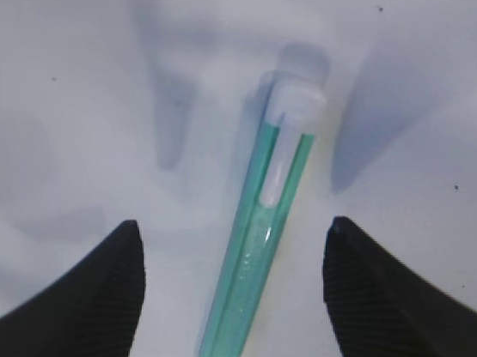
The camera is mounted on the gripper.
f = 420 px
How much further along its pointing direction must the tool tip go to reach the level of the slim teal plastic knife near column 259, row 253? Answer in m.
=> 0.009 meters
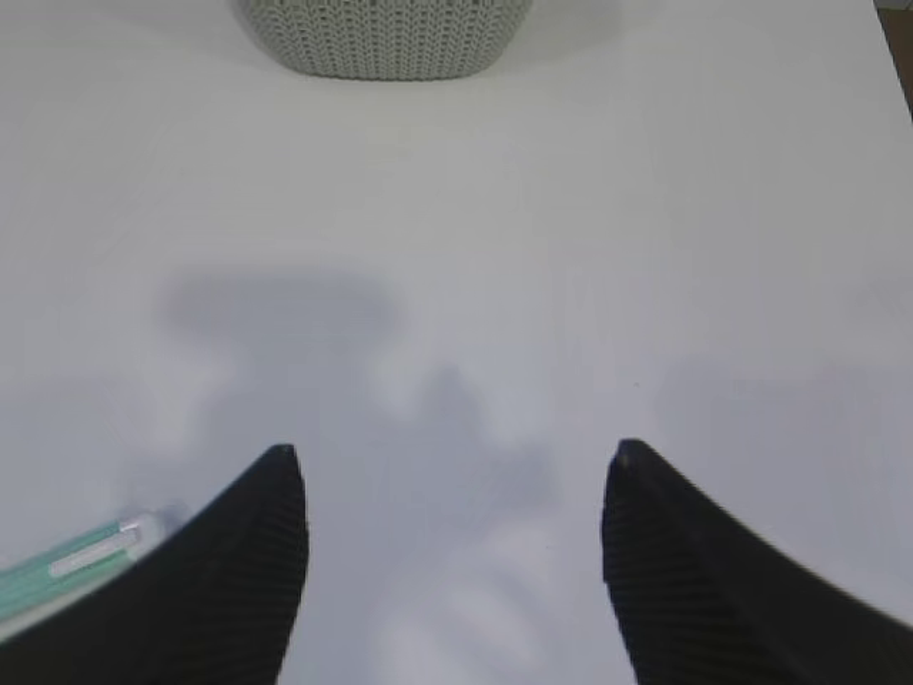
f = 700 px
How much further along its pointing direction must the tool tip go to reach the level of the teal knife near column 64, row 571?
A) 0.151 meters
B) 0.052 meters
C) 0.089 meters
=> C
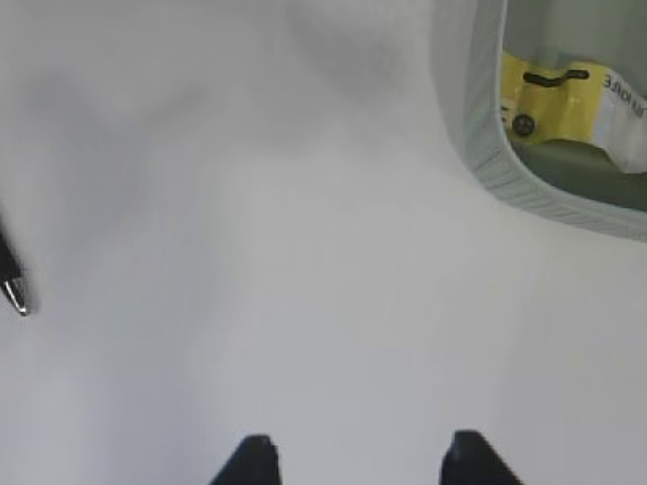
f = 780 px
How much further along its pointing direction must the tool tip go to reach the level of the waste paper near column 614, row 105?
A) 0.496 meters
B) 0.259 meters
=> B
